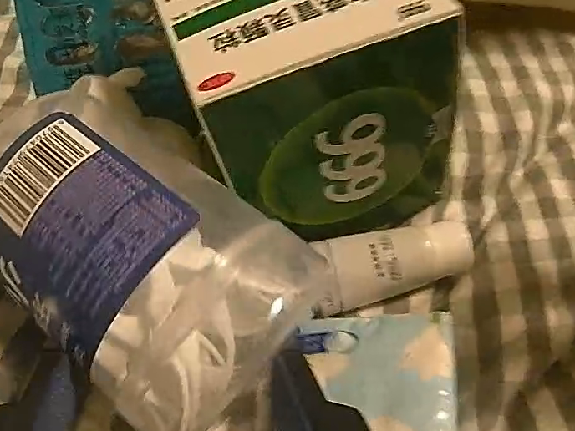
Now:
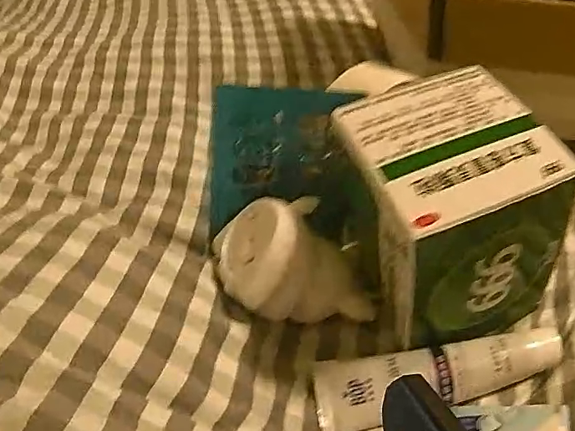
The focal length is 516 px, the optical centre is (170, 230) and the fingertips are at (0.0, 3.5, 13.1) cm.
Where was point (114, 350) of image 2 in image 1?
out of view
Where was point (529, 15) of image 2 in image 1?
out of view
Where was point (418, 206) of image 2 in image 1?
[212, 64]
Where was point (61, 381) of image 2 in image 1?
out of view
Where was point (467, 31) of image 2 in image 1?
out of view
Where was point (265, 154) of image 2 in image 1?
[77, 27]
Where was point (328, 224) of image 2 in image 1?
[172, 104]
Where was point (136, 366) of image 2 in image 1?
out of view
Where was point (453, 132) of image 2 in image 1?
out of view
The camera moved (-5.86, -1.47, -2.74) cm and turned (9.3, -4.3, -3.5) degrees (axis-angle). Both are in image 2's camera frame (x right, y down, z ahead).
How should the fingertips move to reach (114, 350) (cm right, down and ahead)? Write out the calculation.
Match in image 1: out of view, so can't triangulate
Depth by eye ≈ 17.3 cm
Right of the camera = (x - centre x) * depth / focal length = (114 - 170) * 17.3 / 516 = -1.9 cm
Down from the camera = (y - centre y) * depth / focal length = (350 - 230) * 17.3 / 516 = 4.0 cm
From the fingertips = (right, down, depth) - fingertips = (-1.9, 4.0, 17.3) - (0.0, 3.5, 13.1) = (-1.9, 0.5, 4.2) cm
Is that point where the fingertips would close? no
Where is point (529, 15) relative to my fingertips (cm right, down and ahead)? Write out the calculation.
Match in image 1: out of view, so can't triangulate
Depth by eye ≈ 19.6 cm
Right of the camera ≈ 18.1 cm
Down from the camera ≈ -10.8 cm
From the fingertips = (right, down, depth) - fingertips = (18.1, -10.8, 19.6) - (0.0, 3.5, 13.1) = (18.1, -14.3, 6.5) cm
Is that point where the fingertips would close? no
